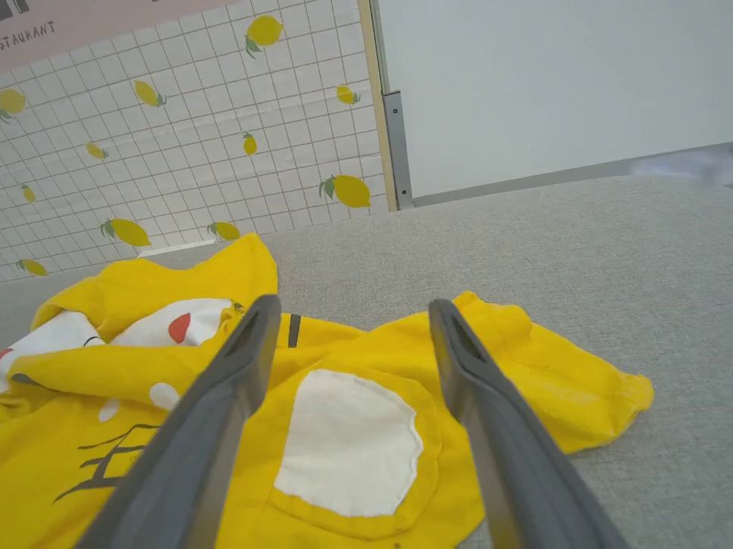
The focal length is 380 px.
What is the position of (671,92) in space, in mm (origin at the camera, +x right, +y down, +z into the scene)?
(759, -454, 960)

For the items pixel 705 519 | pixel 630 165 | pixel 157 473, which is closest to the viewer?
pixel 157 473

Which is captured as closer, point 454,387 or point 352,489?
point 454,387

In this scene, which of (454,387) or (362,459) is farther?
(362,459)

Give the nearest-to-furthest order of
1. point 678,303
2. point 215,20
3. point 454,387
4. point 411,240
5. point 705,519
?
point 454,387, point 705,519, point 678,303, point 411,240, point 215,20

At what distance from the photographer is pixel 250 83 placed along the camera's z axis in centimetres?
75.4

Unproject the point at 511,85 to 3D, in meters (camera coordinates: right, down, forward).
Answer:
(0.356, -0.462, 0.939)

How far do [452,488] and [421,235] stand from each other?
0.23m

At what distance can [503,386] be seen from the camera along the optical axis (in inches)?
3.08

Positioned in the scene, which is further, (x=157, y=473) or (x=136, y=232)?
(x=136, y=232)

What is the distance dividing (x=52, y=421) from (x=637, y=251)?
0.40 metres

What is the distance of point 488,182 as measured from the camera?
1076 mm

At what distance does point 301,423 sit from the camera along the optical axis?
6.63 inches

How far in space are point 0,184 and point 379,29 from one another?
0.98 meters

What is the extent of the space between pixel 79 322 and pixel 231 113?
0.66 meters

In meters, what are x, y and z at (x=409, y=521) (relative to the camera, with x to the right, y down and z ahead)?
(0.017, 0.096, 0.147)

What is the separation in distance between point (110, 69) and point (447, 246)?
32.33 inches

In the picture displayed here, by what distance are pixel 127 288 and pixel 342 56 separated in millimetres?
649

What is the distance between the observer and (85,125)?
2.562 feet

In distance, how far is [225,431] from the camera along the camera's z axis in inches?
2.71

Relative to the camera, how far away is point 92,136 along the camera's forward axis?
79.5 centimetres

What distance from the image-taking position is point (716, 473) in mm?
152

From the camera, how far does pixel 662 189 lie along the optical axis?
14.46 inches
